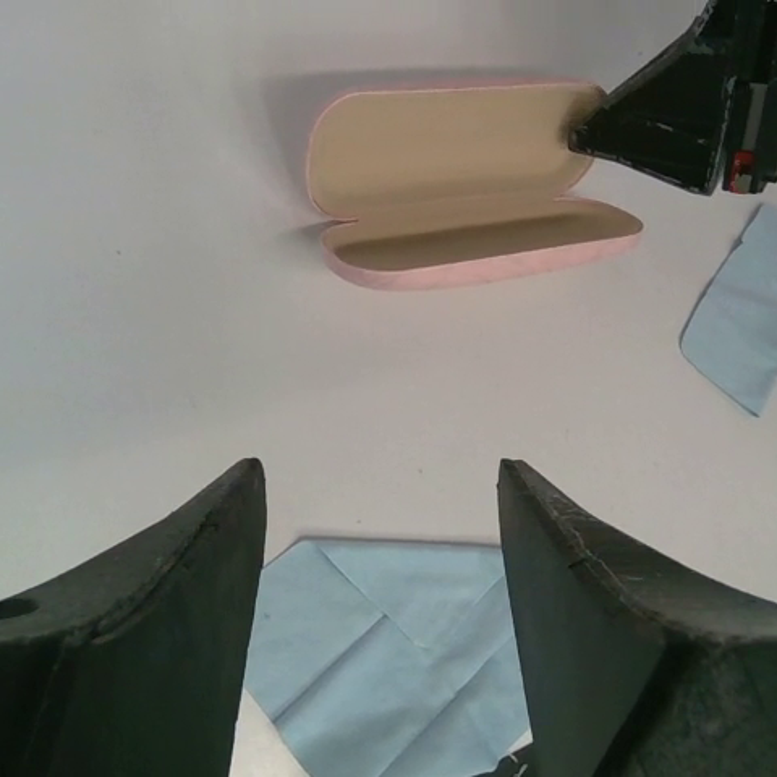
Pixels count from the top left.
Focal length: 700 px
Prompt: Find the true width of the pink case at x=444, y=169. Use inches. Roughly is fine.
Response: 3 in

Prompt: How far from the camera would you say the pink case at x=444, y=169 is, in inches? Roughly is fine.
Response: 13 in

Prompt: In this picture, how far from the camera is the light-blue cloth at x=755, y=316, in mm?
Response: 416 mm

